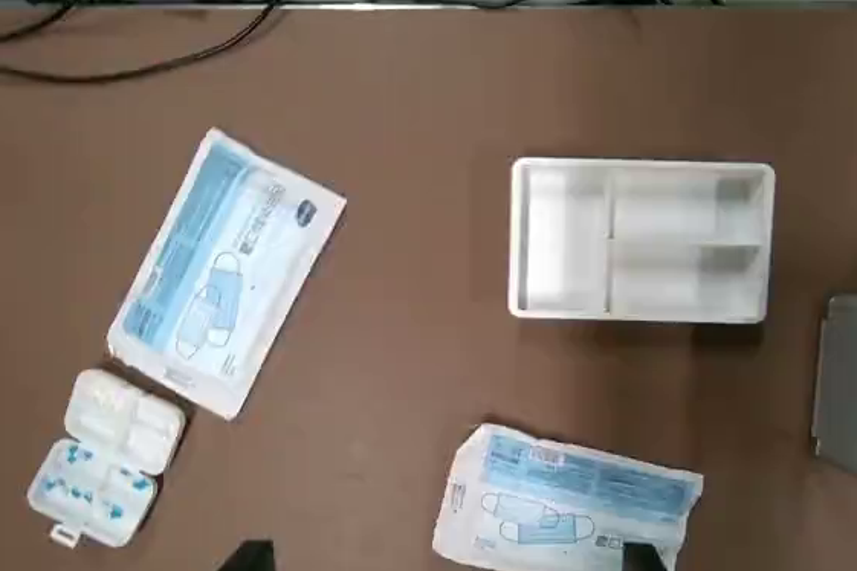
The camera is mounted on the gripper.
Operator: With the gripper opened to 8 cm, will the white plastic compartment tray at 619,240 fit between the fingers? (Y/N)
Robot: N
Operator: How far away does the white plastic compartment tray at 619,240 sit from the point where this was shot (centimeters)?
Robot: 56.7
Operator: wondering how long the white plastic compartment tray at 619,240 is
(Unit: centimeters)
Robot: 23.3
